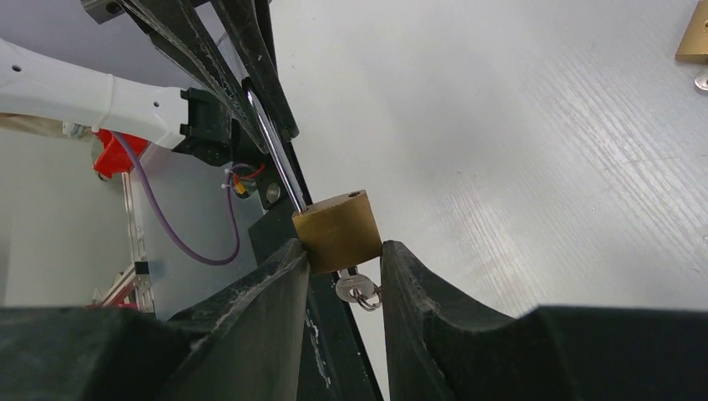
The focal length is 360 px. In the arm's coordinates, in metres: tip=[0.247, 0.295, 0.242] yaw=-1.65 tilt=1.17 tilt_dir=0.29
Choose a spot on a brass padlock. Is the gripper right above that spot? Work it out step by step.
Brass padlock: pixel (335, 225)
Where the gripper would land: (512, 251)
Gap right in the picture: about 0.007 m, ignoring height (the point only appears left of the landing spot because of the viewpoint)
Gap up in the picture: about 0.006 m
Picture right, in the arm's axes = (cos(yaw), sin(yaw)) = (cos(-1.65), sin(-1.65)) = (-0.079, -0.997)
Picture up, in the arm's axes = (-sin(yaw), cos(yaw)) = (0.997, -0.079)
Move = gap right * picture right + gap up * picture up = 0.007 * (-0.079, -0.997) + 0.006 * (0.997, -0.079) = (0.005, -0.007) m
Goal = tip + move = (0.247, 0.295) + (0.005, -0.007) = (0.252, 0.288) m
Length of the move = sqrt(0.005^2 + (-0.007)^2) = 0.009 m
Lined up (within 0.02 m)? 0.009 < 0.02, so yes
